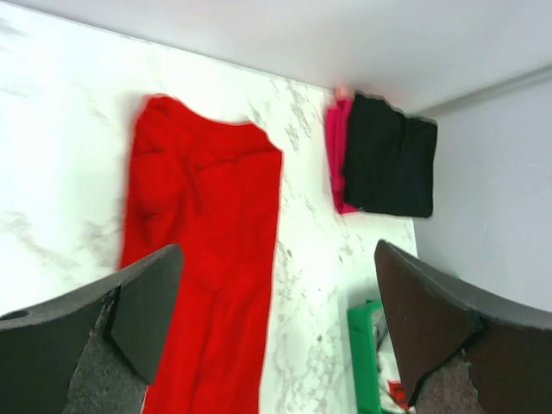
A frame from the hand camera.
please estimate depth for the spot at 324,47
533 millimeters.

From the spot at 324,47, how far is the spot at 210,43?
177 millimeters.

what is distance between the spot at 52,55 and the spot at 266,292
418 millimeters.

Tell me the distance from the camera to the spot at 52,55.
393 millimeters.

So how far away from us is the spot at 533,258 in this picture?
701 millimeters.

